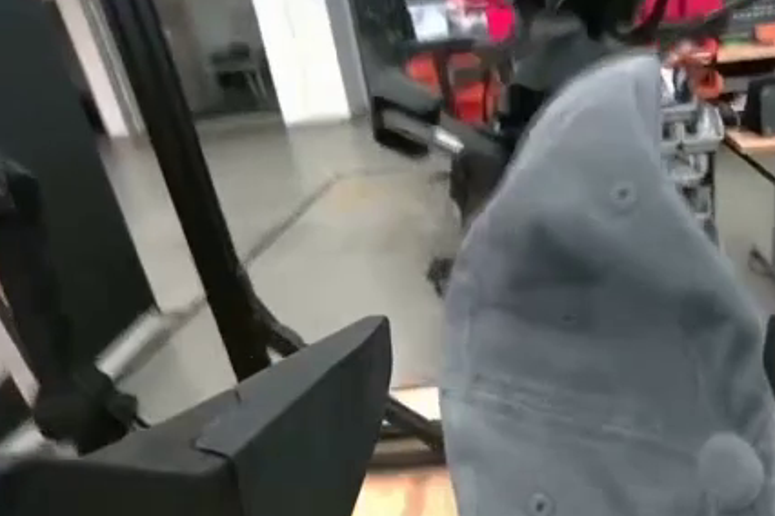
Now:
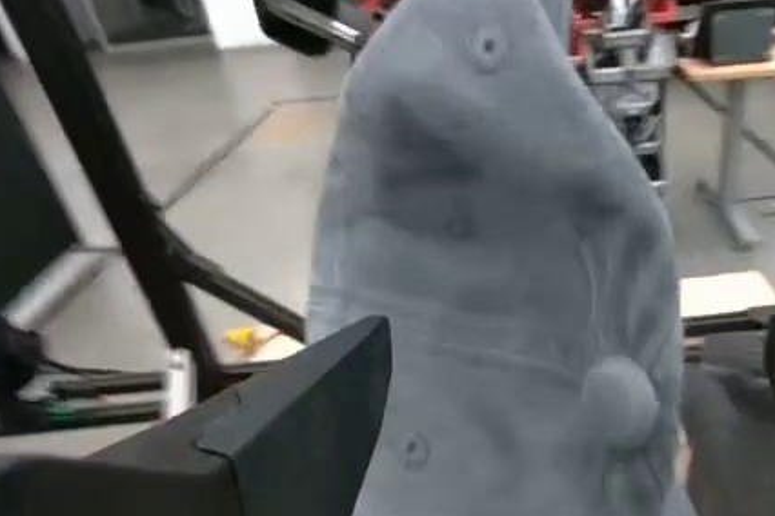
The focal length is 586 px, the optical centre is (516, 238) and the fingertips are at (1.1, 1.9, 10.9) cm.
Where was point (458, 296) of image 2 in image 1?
[572, 379]
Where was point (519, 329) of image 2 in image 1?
[628, 408]
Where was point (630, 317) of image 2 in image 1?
[734, 400]
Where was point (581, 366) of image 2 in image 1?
[688, 439]
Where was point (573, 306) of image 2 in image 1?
[680, 389]
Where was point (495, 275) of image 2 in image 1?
[607, 362]
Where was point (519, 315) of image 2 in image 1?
[628, 396]
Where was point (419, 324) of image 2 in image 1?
[538, 402]
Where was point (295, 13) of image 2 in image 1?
[406, 128]
